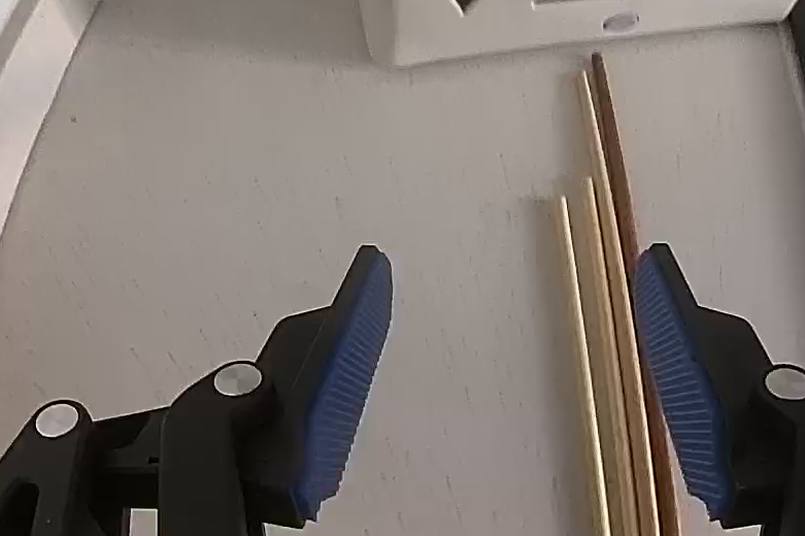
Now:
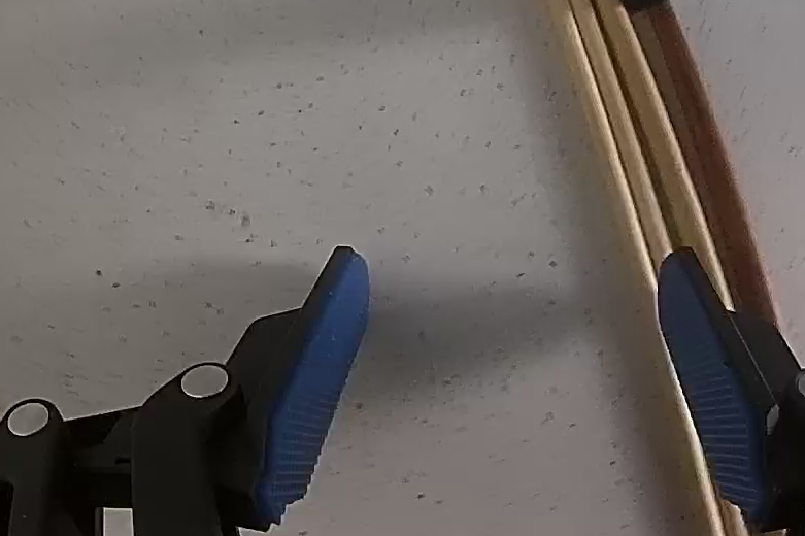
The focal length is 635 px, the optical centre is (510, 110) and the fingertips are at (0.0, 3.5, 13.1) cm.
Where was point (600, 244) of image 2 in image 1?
[570, 445]
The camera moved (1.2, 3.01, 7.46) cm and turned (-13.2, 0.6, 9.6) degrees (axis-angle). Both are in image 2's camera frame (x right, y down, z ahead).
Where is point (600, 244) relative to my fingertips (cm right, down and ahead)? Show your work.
In image 1: (570, 445)
Lens distortion: too large to triangulate
Depth: about 13.4 cm
Right of the camera = (x - centre x) * depth / focal length = (600 - 510) * 13.4 / 635 = 1.9 cm
Down from the camera = (y - centre y) * depth / focal length = (244 - 110) * 13.4 / 635 = 2.8 cm
Offset = (right, down, depth) - fingertips = (1.9, 2.8, 13.4) - (0.0, 3.5, 13.1) = (1.9, -0.7, 0.3) cm
Is that point where the fingertips would close? yes
